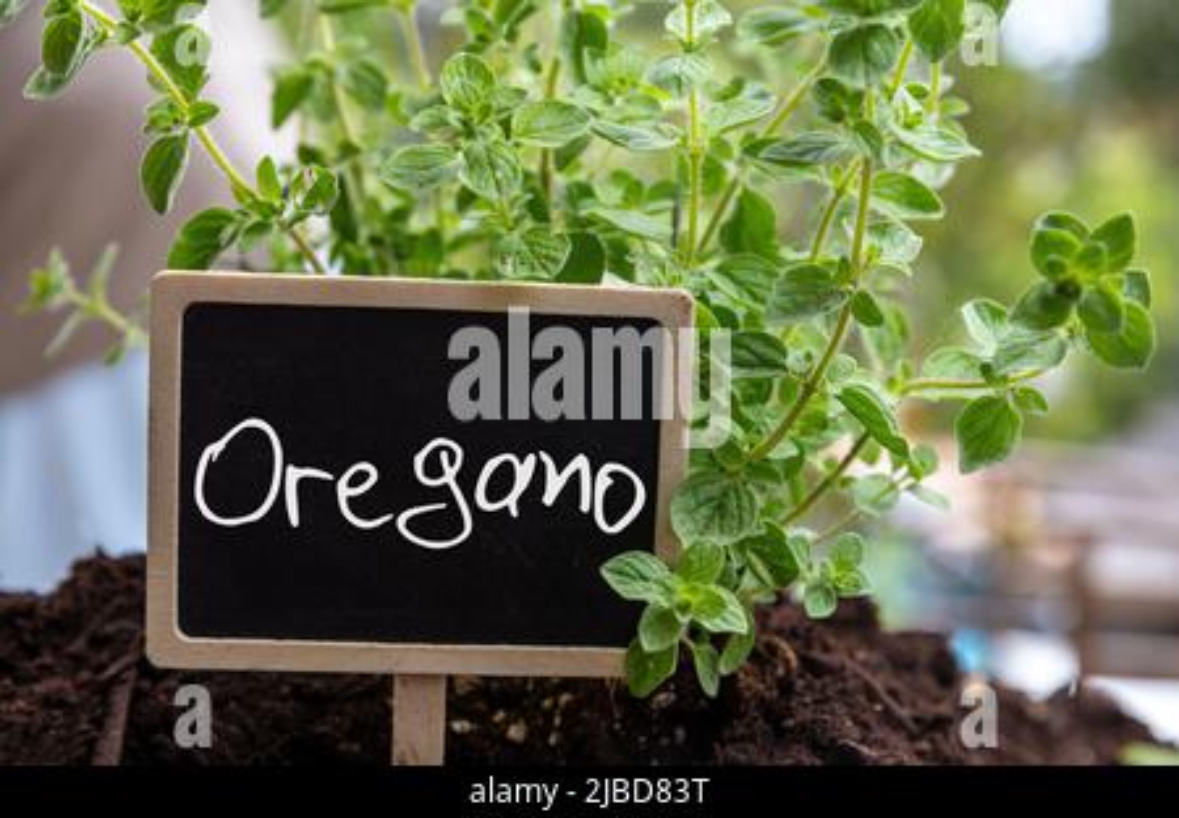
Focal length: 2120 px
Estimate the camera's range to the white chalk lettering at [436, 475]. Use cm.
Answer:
41.2
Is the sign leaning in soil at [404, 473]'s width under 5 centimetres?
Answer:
No.
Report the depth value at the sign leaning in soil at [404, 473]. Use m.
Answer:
0.411
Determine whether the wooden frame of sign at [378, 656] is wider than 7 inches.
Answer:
No.
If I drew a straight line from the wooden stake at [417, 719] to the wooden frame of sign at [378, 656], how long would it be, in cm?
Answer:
1.5
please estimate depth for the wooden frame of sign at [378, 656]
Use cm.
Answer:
41.2
